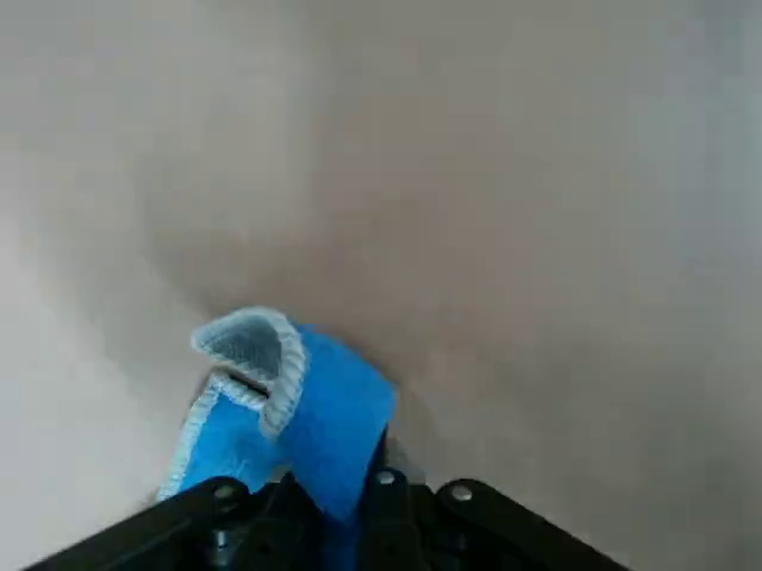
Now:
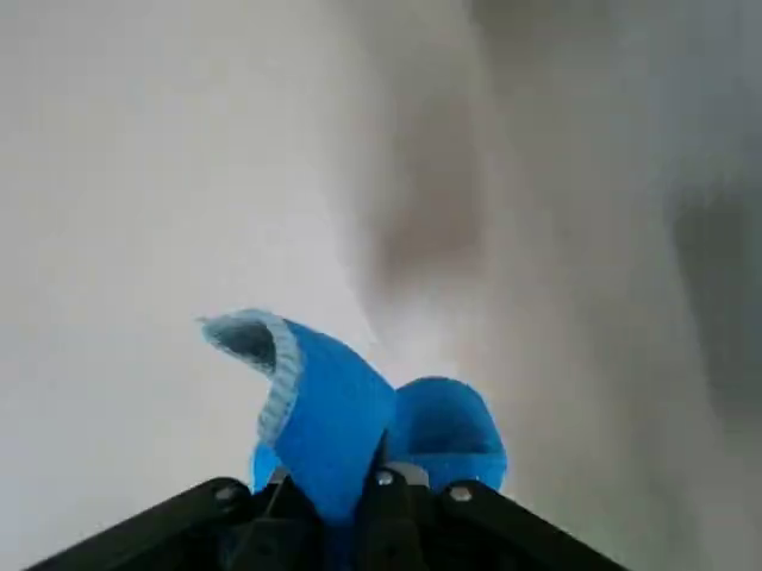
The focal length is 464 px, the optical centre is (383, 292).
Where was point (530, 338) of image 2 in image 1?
out of view
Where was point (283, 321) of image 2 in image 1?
moved
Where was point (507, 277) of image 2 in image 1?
[614, 532]
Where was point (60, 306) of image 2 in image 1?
out of view
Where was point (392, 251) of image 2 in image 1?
hidden
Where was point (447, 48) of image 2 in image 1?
[597, 42]
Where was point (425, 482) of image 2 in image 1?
on the gripper
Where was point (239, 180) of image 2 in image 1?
[25, 300]
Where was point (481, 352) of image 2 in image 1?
out of view
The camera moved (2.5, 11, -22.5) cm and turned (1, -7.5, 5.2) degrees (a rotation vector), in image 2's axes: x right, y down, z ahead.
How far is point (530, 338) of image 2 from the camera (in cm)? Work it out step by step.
Same point in image 1: out of view, so can't triangulate
Depth ~ 42.4 cm
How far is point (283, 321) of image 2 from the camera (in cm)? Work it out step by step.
Same point in image 1: it moved, so can't triangulate
Depth ~ 11.6 cm
